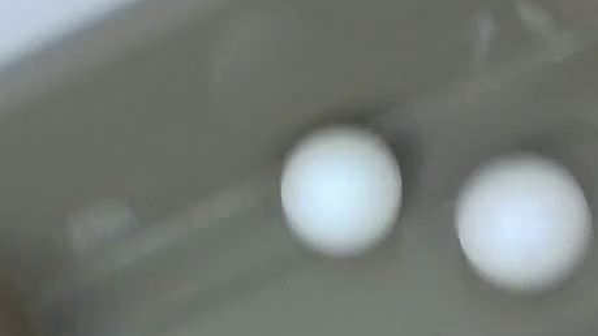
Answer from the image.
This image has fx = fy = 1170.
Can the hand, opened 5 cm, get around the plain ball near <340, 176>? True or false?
True.
